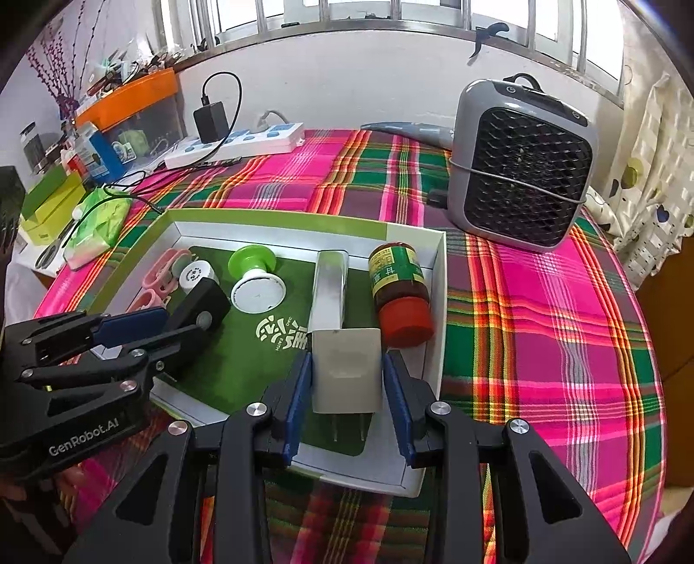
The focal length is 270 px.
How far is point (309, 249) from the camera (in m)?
0.193
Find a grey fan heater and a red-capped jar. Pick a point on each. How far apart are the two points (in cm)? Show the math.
Grey fan heater: pixel (524, 149), depth ≈ 13.1 cm
Red-capped jar: pixel (398, 288), depth ≈ 13.7 cm
Offset across the image ≈ 13.2 cm
Depth offset = 13.7 - 13.1 = 0.6 cm
Straight-line distance = √(offset across the image² + depth offset²) = √(13.2² + 0.6²) = 13.2 cm
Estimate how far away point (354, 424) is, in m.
0.123
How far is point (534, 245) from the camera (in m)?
0.178
